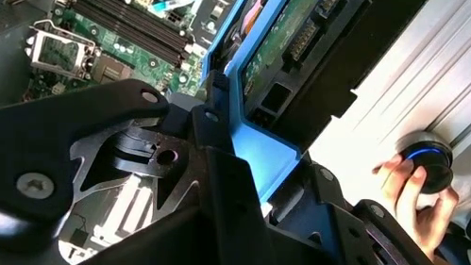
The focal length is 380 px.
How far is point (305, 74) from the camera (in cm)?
11.8
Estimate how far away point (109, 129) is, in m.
0.09
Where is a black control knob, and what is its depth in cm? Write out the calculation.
Position in the image: (425, 147)
Endpoints: (413, 132), (446, 187)
Apparent size = sqrt((446 - 413)^2 + (187 - 132)^2) = 64 px
Real size ≈ 7.5 cm
Distance from the camera = focal length * real size / apparent size = 380 * 7.5 / 64 = 44.5 cm
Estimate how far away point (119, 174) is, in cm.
10.7
